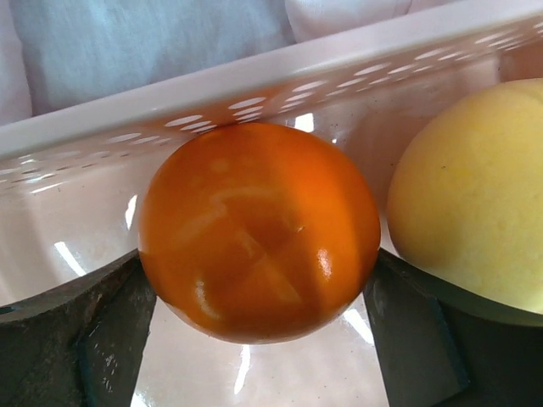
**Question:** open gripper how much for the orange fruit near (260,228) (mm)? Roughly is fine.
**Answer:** 79 millimetres

